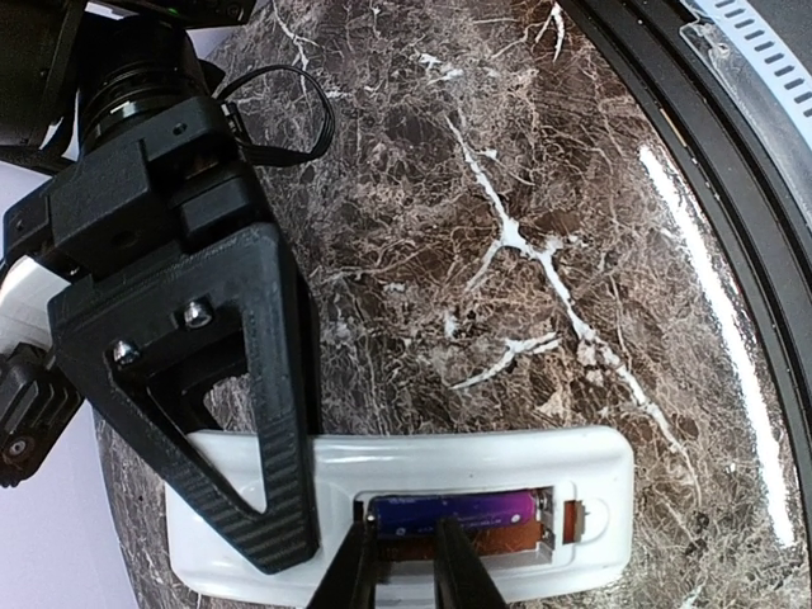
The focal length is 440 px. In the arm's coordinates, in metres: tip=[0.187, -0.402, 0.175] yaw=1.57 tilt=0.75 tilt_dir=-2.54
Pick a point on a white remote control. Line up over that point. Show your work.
White remote control: pixel (508, 463)
Where the gripper would land: (405, 536)
Offset right in the picture ≈ 0.019 m
Offset up in the picture ≈ 0.015 m
Picture right, in the arm's axes = (cos(yaw), sin(yaw)) = (cos(1.57), sin(1.57)) = (0.001, 1.000)
Picture up, in the arm's axes = (-sin(yaw), cos(yaw)) = (-1.000, 0.001)
Move = offset right × picture right + offset up × picture up = 0.019 × (0.001, 1.000) + 0.015 × (-1.000, 0.001) = (-0.015, 0.019) m
Target = tip + move = (0.187, -0.402) + (-0.015, 0.019) = (0.172, -0.383) m
Distance to move = √((-0.015)² + 0.019²) = 0.024 m
Already lined up (within 0.02 m)? 0.024 ≥ 0.02, so no
